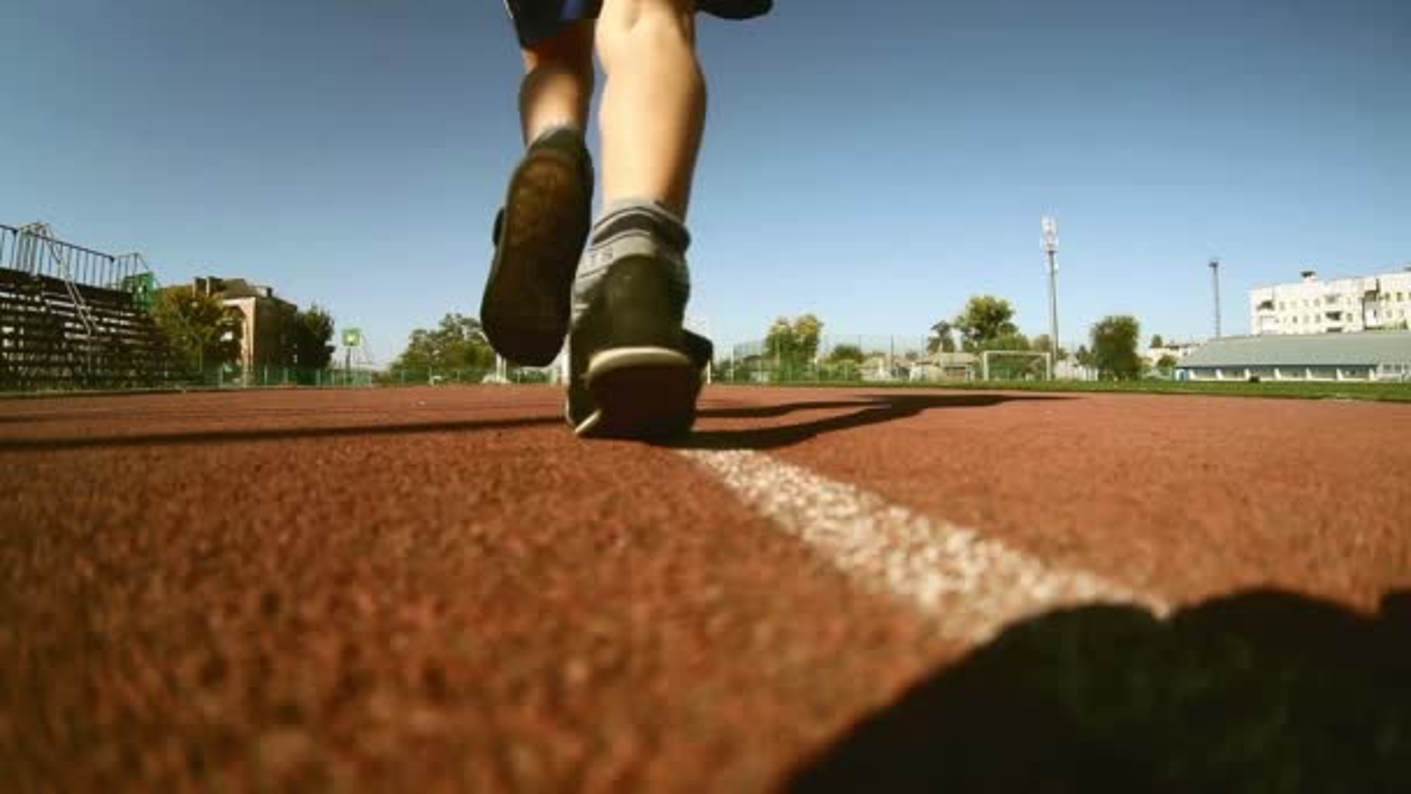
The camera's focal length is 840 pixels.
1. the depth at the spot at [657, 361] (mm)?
652mm
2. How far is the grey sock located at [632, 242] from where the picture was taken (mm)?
691mm
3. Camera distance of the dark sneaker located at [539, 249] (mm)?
802mm
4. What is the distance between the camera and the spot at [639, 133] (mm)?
727mm
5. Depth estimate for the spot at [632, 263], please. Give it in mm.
684mm
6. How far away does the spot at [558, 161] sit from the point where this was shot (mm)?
779mm
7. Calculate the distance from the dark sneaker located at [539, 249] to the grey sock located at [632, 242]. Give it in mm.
150mm
